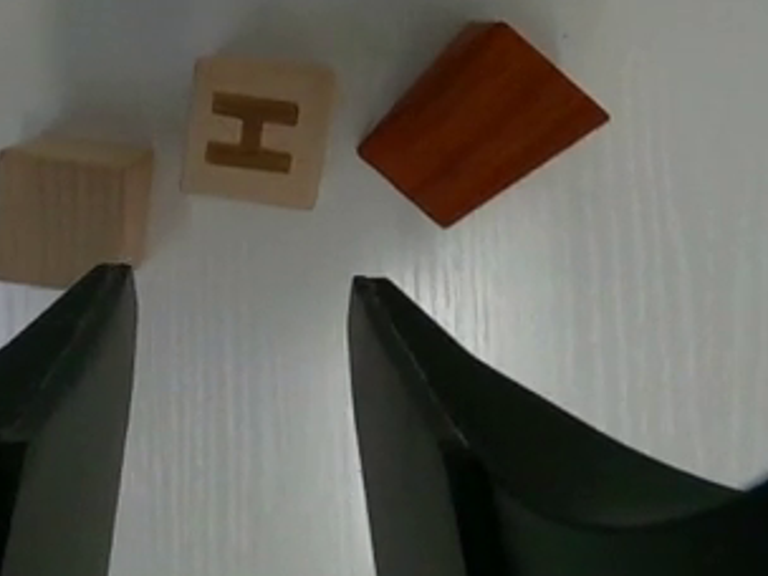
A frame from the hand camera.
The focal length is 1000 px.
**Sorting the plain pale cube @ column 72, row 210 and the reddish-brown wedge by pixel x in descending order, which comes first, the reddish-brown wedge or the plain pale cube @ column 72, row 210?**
the reddish-brown wedge

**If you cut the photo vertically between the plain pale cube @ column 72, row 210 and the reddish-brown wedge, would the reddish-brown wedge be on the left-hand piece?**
no

